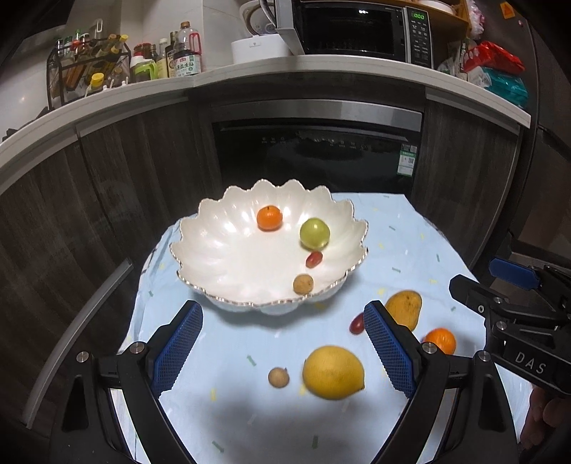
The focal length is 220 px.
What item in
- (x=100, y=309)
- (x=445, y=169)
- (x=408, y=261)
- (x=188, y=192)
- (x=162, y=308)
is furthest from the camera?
(x=188, y=192)

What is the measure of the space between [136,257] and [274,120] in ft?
1.663

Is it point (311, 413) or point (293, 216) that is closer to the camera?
point (311, 413)

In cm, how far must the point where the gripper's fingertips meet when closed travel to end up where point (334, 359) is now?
9.3

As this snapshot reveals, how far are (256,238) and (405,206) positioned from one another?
0.332 m

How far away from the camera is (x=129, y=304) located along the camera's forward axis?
0.453 metres

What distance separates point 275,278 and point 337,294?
3.52 inches

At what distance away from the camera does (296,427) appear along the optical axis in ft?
0.517

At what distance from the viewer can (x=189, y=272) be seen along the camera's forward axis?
0.268 meters

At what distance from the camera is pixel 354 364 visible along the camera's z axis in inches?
6.68

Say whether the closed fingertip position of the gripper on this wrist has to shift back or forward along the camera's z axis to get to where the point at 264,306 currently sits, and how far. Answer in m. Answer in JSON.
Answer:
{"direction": "forward", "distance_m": 0.075}

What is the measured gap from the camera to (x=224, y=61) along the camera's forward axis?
24.12 inches

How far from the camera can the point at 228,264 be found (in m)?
0.335

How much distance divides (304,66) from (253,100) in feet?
0.571

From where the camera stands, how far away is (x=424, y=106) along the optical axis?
362 millimetres

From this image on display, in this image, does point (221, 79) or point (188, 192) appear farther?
point (188, 192)

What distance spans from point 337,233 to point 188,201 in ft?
1.594

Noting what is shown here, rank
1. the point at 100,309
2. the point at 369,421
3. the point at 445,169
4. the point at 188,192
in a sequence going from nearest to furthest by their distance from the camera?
the point at 369,421
the point at 100,309
the point at 445,169
the point at 188,192

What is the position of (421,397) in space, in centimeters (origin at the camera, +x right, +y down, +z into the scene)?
(4.3, 4.8, 4.5)

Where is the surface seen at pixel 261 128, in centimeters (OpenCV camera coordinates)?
(-6.0, -31.4, 54.4)

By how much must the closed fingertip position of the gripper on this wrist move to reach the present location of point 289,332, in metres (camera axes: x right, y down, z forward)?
(0.009, 0.074, 0.118)

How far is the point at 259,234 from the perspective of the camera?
0.389 metres

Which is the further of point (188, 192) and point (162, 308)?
point (188, 192)

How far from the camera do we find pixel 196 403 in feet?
0.573

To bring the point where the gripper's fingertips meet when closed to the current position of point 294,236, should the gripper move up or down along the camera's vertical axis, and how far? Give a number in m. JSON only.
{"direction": "up", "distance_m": 0.046}

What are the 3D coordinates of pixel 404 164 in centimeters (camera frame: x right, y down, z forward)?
(30.9, -20.0, 47.3)
